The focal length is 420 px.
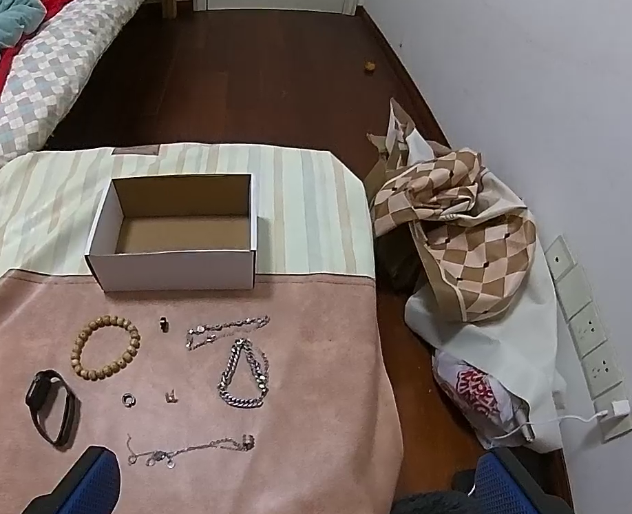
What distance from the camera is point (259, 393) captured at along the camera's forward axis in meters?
0.403

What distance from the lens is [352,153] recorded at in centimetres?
139.9

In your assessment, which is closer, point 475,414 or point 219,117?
point 475,414

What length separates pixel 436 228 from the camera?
37.84 inches

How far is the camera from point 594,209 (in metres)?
0.734

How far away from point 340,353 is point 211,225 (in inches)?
8.98

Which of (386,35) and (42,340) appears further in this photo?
(386,35)

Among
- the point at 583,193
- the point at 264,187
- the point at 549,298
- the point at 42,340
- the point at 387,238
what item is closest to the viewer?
the point at 42,340

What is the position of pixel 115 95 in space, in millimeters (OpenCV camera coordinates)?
(-779, -676, 1480)

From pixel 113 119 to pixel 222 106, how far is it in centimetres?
40.6

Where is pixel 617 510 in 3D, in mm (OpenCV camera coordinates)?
(599, 453, 555)

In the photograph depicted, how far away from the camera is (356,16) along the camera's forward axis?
7.460ft

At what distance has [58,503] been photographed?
0.224ft

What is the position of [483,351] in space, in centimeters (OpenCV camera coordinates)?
(33.6, 17.9, 78.5)

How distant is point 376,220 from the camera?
34.72 inches

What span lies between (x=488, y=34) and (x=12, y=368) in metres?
1.343

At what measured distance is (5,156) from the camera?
0.582 meters

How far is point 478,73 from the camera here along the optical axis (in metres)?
1.151

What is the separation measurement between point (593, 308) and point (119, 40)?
2.256 meters

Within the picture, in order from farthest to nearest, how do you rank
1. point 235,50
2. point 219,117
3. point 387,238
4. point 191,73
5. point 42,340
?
1. point 235,50
2. point 191,73
3. point 219,117
4. point 387,238
5. point 42,340

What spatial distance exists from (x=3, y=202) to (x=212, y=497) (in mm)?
521

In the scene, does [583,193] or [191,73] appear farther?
[191,73]

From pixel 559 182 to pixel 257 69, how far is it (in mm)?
1314
